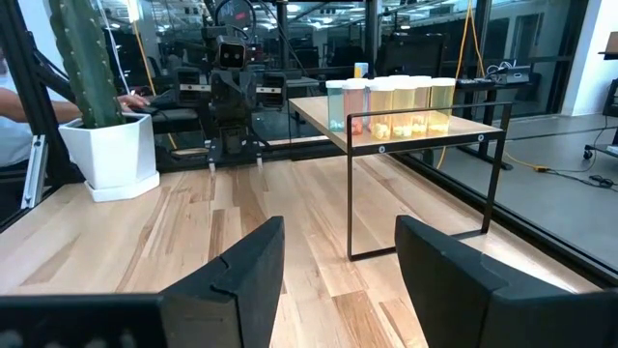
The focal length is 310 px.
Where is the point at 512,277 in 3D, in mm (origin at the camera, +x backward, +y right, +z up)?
(-62, 40, -21)

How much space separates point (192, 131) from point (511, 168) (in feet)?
9.358

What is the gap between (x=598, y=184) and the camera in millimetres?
2482

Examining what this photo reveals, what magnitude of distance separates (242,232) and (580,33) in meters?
5.559

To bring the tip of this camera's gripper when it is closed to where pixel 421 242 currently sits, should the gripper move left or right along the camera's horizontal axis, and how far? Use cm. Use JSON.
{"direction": "right", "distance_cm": 1.8}

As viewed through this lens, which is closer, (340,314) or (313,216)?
(340,314)

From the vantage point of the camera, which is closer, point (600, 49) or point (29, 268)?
point (29, 268)

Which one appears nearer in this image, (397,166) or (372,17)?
(397,166)

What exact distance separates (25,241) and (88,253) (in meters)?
0.120

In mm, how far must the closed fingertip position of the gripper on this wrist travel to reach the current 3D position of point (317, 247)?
315

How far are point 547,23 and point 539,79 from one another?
72.1 centimetres

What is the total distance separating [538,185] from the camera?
8.228ft

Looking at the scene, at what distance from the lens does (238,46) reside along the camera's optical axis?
54.2 centimetres

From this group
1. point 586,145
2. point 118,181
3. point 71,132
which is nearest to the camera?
point 71,132

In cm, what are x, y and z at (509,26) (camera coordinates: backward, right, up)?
(-398.4, 249.3, 188.8)

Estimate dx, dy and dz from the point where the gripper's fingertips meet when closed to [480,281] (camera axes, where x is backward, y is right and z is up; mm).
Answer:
(48, 22, -3)

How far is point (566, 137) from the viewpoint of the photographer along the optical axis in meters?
3.635

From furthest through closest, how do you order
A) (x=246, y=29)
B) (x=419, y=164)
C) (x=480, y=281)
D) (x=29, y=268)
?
(x=419, y=164), (x=246, y=29), (x=29, y=268), (x=480, y=281)

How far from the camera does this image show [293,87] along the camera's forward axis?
1.074 meters

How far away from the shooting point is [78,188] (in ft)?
2.057

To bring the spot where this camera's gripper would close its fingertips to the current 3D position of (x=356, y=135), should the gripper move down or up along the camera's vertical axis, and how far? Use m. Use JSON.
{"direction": "up", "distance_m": 0.061}

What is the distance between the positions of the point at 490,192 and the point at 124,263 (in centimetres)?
47.8

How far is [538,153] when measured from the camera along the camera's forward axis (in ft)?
10.431

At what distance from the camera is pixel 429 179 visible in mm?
611

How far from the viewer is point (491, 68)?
2.747 metres

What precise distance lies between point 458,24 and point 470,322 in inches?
167.53

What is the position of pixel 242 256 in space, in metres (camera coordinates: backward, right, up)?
(-0.073, -0.017, -0.019)
